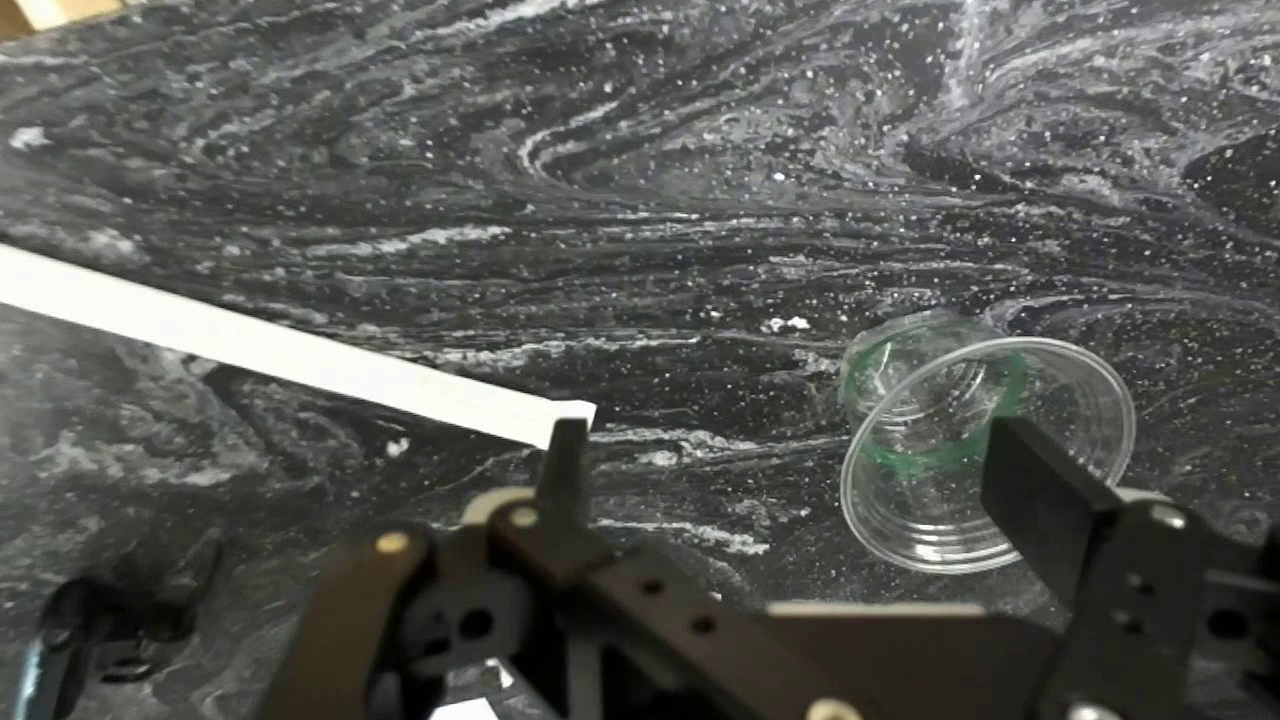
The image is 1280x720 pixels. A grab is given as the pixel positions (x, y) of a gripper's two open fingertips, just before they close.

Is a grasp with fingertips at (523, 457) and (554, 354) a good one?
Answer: Yes

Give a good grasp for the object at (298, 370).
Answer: [[435, 431], [458, 340]]

